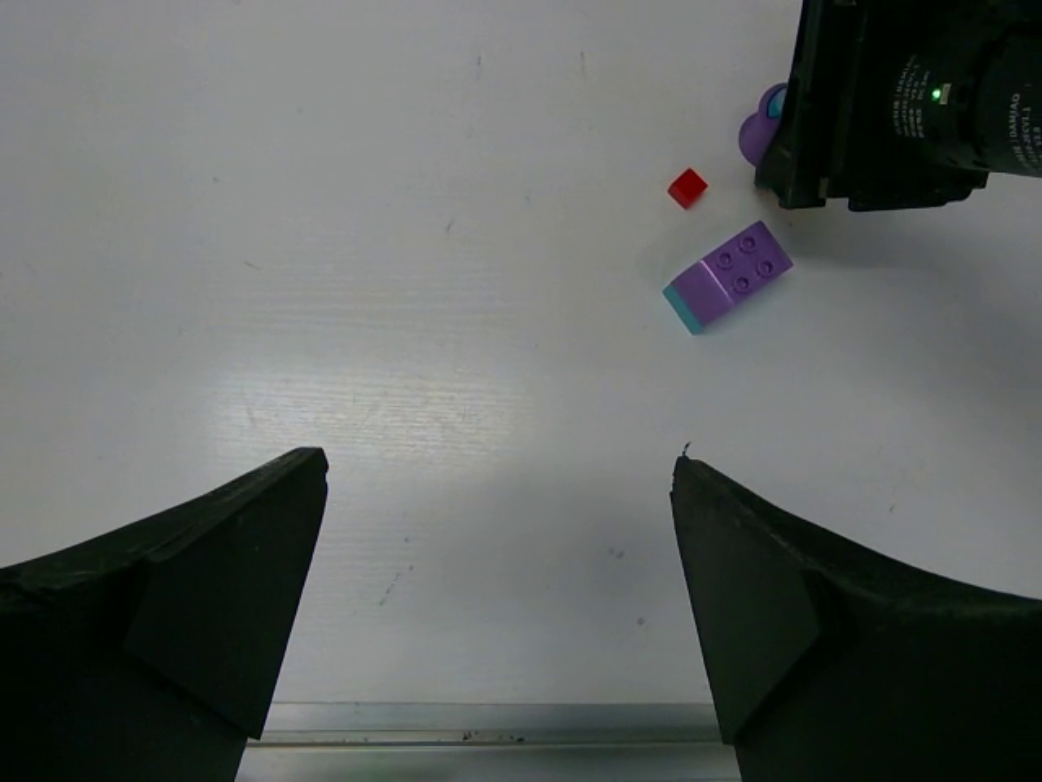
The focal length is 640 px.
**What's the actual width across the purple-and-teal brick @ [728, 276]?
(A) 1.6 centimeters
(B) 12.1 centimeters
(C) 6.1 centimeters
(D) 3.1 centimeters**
D

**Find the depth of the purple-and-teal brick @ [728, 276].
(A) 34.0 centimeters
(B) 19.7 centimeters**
A

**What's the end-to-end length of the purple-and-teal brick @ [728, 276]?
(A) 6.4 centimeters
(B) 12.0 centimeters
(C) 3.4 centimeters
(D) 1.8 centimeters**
A

